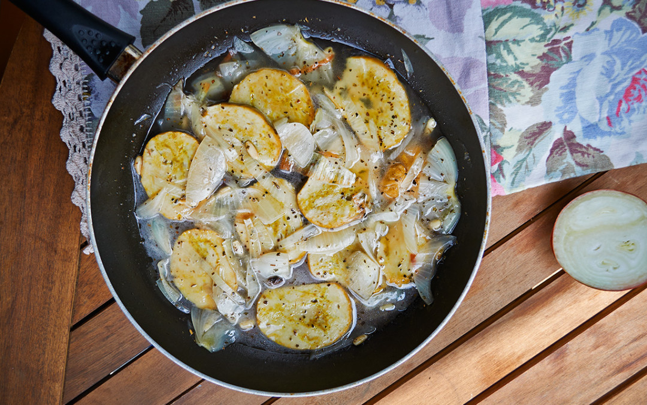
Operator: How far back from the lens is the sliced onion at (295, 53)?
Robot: about 360 mm
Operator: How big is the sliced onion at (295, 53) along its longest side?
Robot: about 62 mm
